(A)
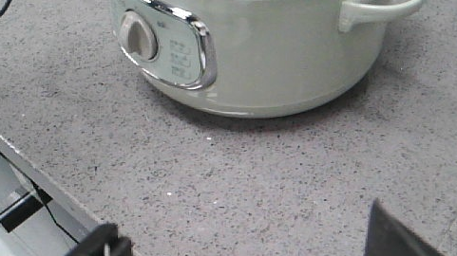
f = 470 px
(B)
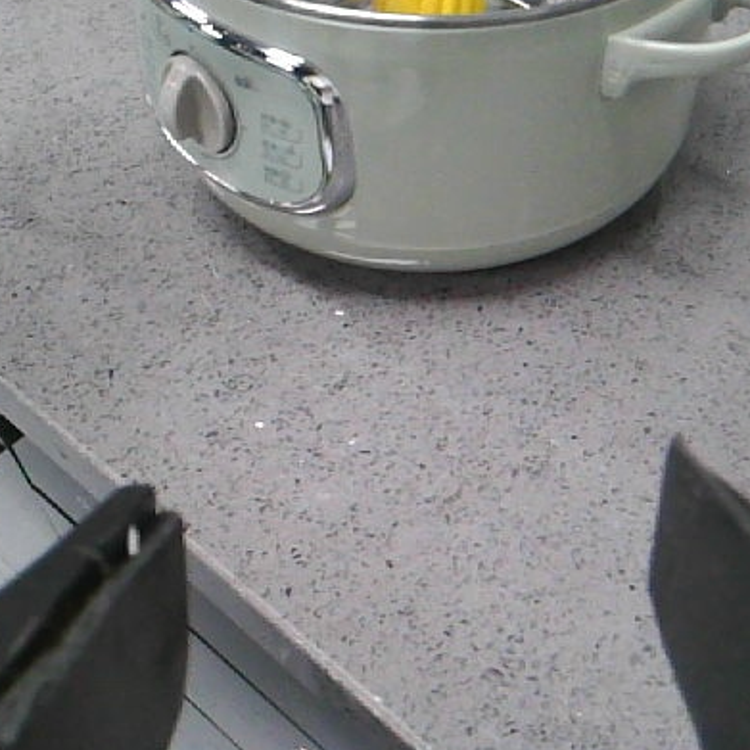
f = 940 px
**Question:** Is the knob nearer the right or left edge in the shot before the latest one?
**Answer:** left

